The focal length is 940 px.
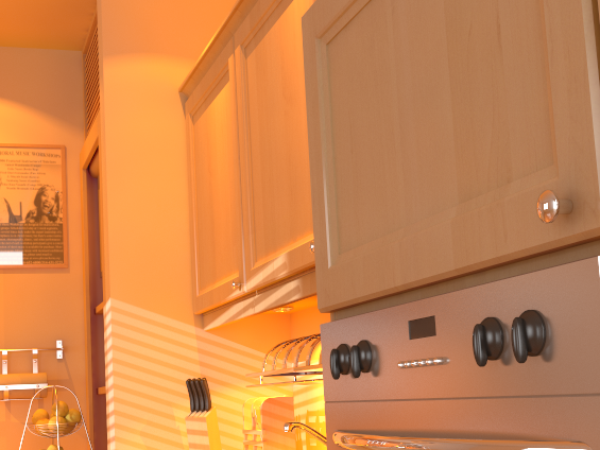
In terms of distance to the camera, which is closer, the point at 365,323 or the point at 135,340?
the point at 365,323

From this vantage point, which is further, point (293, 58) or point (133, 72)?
point (133, 72)

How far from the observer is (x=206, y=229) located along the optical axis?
2914 mm

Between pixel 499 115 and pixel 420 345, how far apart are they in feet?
0.84

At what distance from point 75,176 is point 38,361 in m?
0.74

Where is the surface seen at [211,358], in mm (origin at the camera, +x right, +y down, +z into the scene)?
(-286, 432, 3026)

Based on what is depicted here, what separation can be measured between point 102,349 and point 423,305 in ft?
9.19

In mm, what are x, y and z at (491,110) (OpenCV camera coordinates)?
(172, -102, 873)

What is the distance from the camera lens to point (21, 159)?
143 inches

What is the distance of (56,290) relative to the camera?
3583 mm

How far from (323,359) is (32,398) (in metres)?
2.18

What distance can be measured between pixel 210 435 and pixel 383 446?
195 cm

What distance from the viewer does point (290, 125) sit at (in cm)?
219

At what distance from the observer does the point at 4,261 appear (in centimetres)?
353

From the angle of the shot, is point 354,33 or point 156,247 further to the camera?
point 156,247

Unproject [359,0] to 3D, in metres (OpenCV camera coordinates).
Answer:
(0.07, -0.26, 1.14)

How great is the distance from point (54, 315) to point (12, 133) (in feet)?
2.41

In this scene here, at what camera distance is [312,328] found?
2943 mm

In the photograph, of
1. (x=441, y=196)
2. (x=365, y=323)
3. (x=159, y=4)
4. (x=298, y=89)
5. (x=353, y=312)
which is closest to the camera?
(x=441, y=196)

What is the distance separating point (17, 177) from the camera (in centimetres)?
361

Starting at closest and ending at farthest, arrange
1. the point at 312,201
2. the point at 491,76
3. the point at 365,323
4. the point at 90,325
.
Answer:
1. the point at 491,76
2. the point at 365,323
3. the point at 312,201
4. the point at 90,325

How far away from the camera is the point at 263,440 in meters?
2.67

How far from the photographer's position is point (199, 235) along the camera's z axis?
3003 mm
